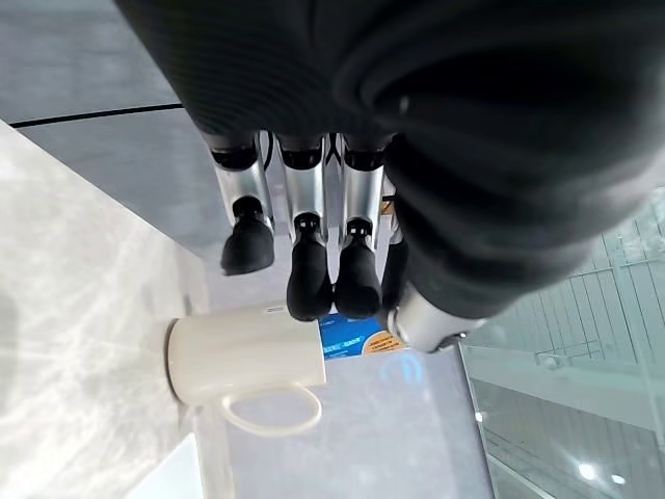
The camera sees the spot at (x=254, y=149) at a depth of 5 inches.
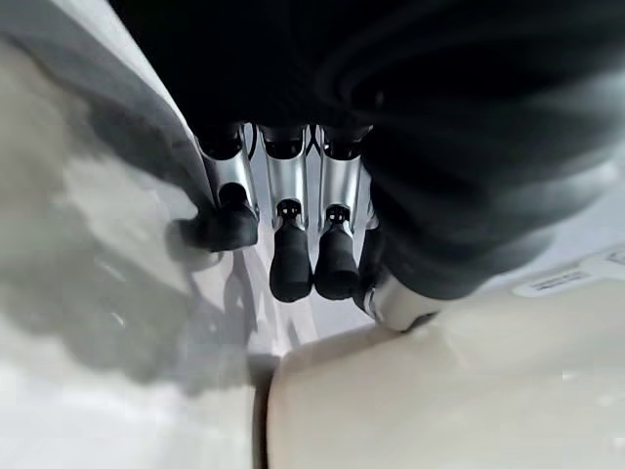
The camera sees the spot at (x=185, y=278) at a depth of 3 inches.
